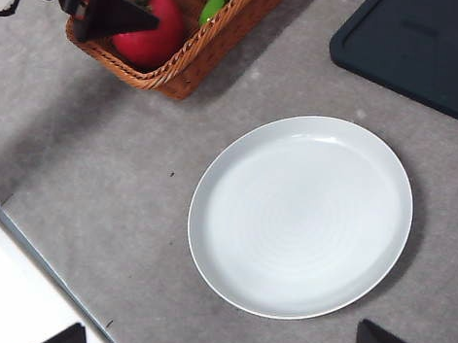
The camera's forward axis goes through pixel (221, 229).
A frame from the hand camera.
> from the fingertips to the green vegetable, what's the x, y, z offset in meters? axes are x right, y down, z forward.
[-0.019, -0.253, 0.340]
